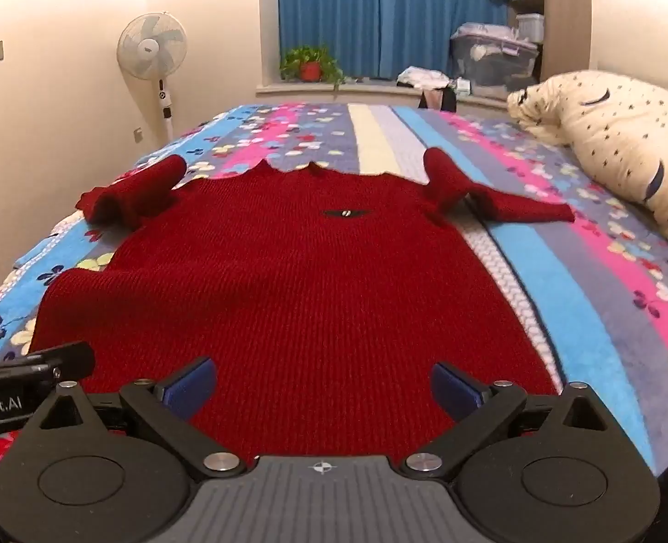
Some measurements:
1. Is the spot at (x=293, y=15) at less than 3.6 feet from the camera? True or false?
false
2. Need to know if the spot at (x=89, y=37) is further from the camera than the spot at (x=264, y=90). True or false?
false
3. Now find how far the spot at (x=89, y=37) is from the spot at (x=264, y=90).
around 4.1 feet
